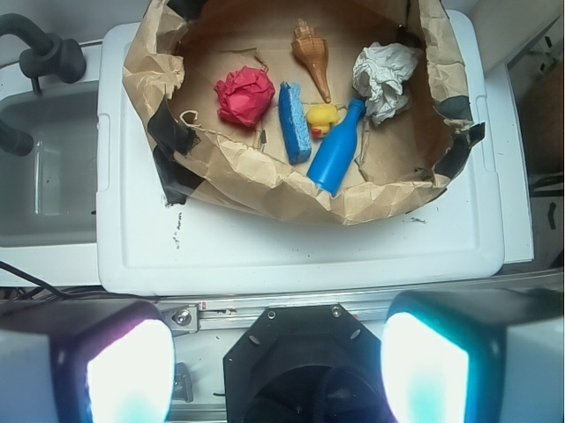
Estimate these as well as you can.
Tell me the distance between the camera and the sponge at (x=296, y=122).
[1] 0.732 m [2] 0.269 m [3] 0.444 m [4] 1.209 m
2
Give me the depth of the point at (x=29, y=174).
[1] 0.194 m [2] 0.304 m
2
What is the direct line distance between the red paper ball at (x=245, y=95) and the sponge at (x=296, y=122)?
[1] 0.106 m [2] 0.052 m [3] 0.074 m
2
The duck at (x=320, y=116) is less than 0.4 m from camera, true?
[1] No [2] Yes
2
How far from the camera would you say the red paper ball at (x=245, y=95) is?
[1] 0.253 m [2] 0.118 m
1
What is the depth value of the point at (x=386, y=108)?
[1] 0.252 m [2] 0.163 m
1
